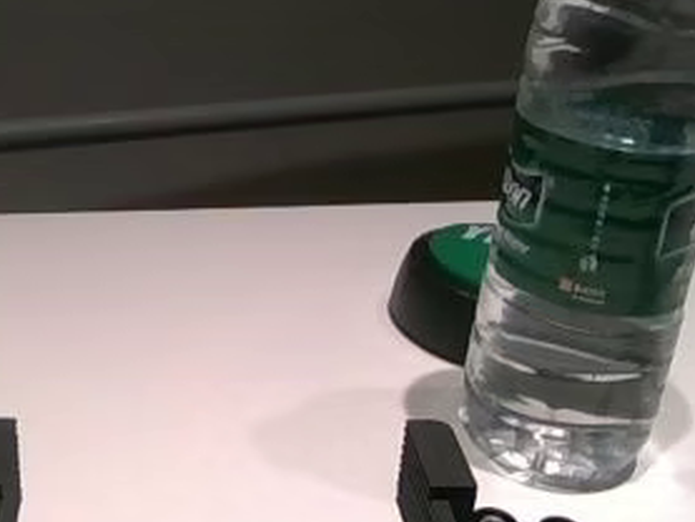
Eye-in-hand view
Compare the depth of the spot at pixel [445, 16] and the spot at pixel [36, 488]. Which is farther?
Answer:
The spot at pixel [445, 16].
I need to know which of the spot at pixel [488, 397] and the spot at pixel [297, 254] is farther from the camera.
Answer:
The spot at pixel [297, 254].
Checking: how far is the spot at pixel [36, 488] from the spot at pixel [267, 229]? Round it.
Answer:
~22 centimeters.
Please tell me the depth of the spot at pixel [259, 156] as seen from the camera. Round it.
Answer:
~105 centimeters.
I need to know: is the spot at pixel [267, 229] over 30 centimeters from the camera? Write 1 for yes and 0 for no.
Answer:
1
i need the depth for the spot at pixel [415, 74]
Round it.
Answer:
~111 centimeters.
